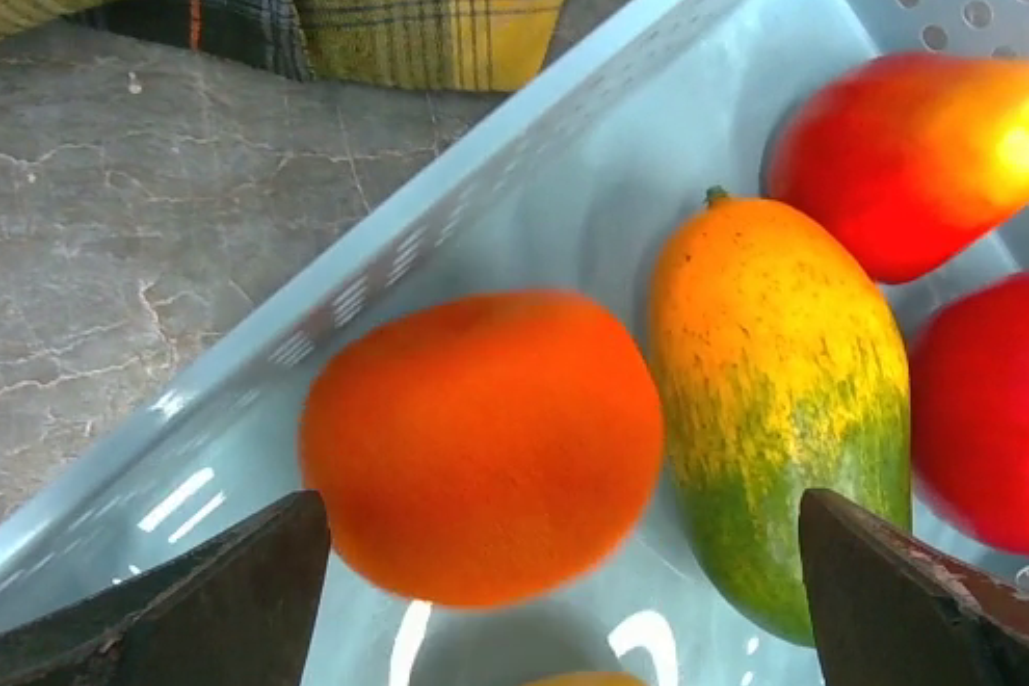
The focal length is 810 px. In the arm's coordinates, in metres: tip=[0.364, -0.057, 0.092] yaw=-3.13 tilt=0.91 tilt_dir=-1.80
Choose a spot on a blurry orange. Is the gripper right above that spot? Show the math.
Blurry orange: at (481, 443)
Spot straight below the gripper: (557, 507)
Error right in the picture ≈ -0.014 m
Error up in the picture ≈ 0.012 m
Picture right, in the arm's axes = (cos(yaw), sin(yaw)) = (cos(-3.13), sin(-3.13)) = (-1.000, -0.012)
Picture up, in the arm's axes = (-sin(yaw), cos(yaw)) = (0.012, -1.000)
Move = error right · picture right + error up · picture up = -0.014 · (-1.000, -0.012) + 0.012 · (0.012, -1.000) = (0.014, -0.012) m
Goal = tip + move = (0.364, -0.057) + (0.014, -0.012) = (0.378, -0.069) m
Distance to move = √(0.014² + (-0.012)²) = 0.018 m
Lined up (within 0.02 m)? 0.018 < 0.02, so yes
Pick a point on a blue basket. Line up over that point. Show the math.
Blue basket: at (250, 429)
Spot straight below the gripper: (557, 507)
Error right in the picture ≈ -0.058 m
Error up in the picture ≈ 0.014 m
Picture right, in the arm's axes = (cos(yaw), sin(yaw)) = (cos(-3.13), sin(-3.13)) = (-1.000, -0.012)
Picture up, in the arm's axes = (-sin(yaw), cos(yaw)) = (0.012, -1.000)
Move = error right · picture right + error up · picture up = -0.058 · (-1.000, -0.012) + 0.014 · (0.012, -1.000) = (0.058, -0.013) m
Goal = tip + move = (0.364, -0.057) + (0.058, -0.013) = (0.422, -0.070) m
Distance to move = √(0.058² + (-0.013)²) = 0.059 m
Lined up already (within 0.02 m)? 0.059 ≥ 0.02, so no
